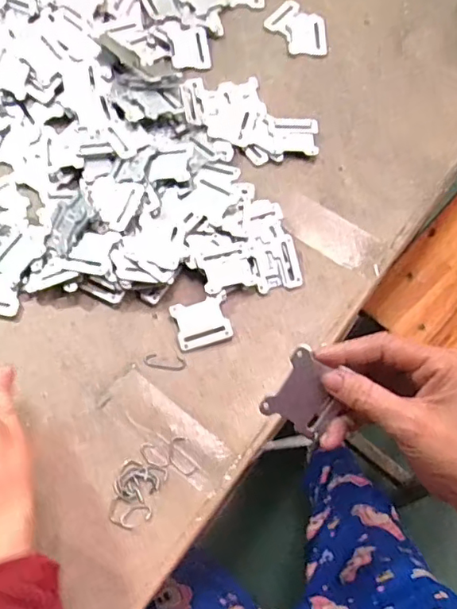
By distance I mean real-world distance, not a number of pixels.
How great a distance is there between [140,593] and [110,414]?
0.148 metres

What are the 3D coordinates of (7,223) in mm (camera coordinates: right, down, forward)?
(-215, -77, 536)

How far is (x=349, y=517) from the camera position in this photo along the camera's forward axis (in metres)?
0.757

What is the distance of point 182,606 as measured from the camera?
1.860 ft

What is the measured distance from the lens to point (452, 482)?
0.969 feet

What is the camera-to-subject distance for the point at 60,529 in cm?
43.3

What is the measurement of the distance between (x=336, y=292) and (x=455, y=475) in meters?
0.257

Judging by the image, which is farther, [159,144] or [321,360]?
[159,144]

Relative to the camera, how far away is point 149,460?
0.458 metres

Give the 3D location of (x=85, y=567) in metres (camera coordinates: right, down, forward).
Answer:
(-0.115, 0.212, 0.422)

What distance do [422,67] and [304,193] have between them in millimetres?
208

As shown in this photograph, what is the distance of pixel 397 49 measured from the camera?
649 millimetres

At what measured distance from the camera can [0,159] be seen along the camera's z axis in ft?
1.897

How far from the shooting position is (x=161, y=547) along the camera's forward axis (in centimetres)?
43.2

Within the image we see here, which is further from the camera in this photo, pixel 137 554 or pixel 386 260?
pixel 386 260

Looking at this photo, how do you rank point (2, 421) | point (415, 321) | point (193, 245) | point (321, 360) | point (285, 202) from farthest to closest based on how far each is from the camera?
1. point (415, 321)
2. point (285, 202)
3. point (193, 245)
4. point (2, 421)
5. point (321, 360)

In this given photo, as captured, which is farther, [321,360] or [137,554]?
[137,554]

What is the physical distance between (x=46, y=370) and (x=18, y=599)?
208 millimetres

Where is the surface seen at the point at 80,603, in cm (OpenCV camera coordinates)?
(-11.6, 23.4, 40.9)

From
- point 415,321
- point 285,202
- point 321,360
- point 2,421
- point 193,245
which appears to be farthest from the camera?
point 415,321

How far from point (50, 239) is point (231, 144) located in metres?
0.210

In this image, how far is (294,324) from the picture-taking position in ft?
1.692

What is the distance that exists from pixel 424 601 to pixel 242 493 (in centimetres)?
62.3
